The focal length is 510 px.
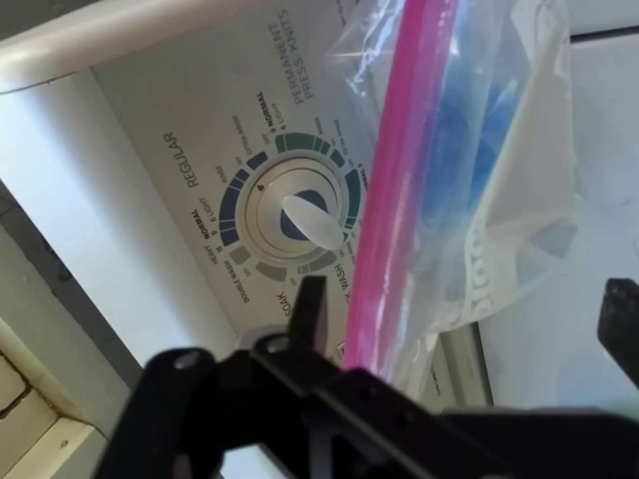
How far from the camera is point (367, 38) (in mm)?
286

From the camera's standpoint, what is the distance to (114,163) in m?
0.254

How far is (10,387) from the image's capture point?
0.504 m

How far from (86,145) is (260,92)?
0.087 m

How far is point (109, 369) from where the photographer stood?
519mm

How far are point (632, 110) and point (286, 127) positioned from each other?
0.651 feet

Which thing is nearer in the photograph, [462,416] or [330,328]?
[462,416]

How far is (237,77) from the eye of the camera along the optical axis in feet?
0.867

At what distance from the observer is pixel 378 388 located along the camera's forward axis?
9.2 cm

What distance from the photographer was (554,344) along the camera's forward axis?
16.34 inches

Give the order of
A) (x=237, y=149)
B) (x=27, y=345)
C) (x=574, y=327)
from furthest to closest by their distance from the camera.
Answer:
(x=27, y=345) → (x=574, y=327) → (x=237, y=149)

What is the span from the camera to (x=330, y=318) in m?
0.371

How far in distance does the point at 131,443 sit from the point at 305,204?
8.36 inches

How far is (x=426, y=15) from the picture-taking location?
15.2 centimetres

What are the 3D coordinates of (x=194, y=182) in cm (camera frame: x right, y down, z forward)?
(-6.6, -3.0, 27.9)

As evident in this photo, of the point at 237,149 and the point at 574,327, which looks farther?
the point at 574,327

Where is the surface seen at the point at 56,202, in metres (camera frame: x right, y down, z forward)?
(-0.134, -0.019, 0.275)

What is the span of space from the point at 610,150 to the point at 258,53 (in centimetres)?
21.5

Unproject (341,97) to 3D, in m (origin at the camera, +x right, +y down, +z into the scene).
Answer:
(0.013, -0.084, 0.302)

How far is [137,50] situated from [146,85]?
0.053 ft

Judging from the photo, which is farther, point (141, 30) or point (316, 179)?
point (316, 179)

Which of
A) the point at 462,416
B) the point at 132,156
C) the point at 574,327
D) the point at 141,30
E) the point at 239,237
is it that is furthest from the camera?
the point at 574,327

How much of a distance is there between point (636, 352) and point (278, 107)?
21.2 cm
